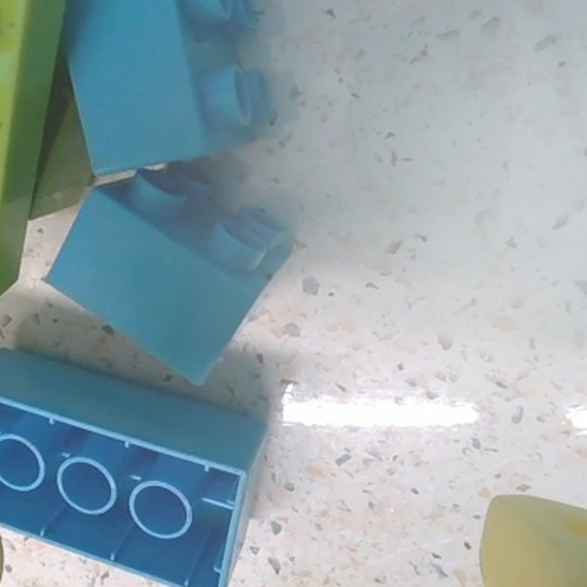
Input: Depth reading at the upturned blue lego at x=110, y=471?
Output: approx. 12.9 cm
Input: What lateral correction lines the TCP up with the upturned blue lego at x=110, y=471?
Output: 2.5 cm left
